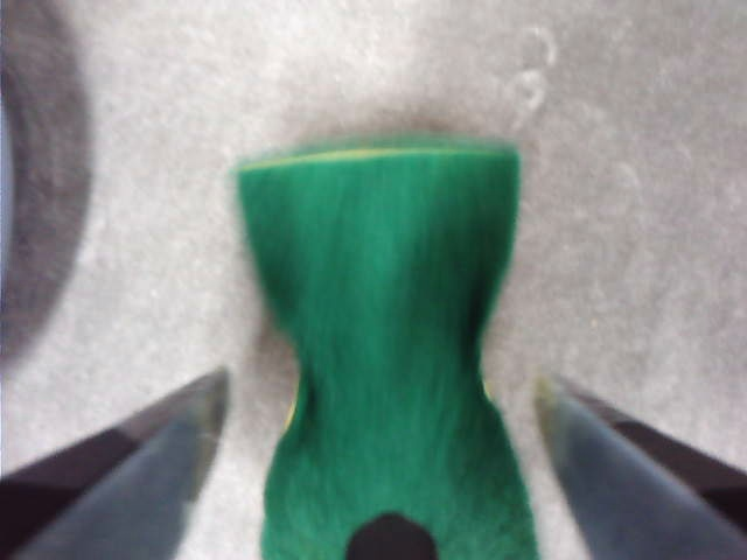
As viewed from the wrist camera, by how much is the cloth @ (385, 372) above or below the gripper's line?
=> On the wrist cam picture, the cloth @ (385, 372) is away from where the fingers aim, vertically, by 1.0 centimeters up.
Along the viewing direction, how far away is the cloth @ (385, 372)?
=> Looking through the camera, the cloth @ (385, 372) is about 11.9 centimeters away.
